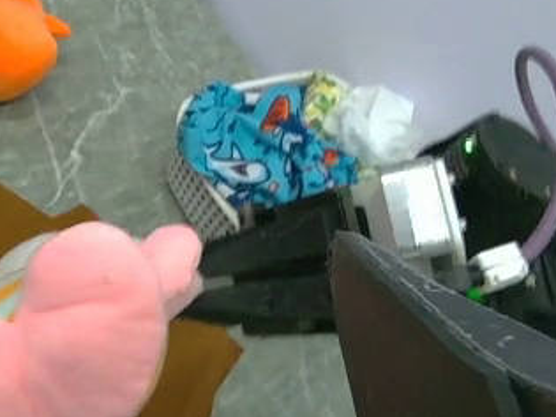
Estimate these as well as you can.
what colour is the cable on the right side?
purple
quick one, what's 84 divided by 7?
84 divided by 7 is 12.
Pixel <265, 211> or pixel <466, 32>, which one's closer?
pixel <265, 211>
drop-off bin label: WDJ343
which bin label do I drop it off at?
bin WDJ343
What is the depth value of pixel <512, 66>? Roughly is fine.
roughly 85 centimetres
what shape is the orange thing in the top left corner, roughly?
It's rounded, with a small bit sticking out on one side.
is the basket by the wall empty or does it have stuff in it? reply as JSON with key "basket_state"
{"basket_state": "has stuff in it"}
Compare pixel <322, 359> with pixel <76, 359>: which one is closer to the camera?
pixel <76, 359>
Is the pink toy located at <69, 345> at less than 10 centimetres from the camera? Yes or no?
no
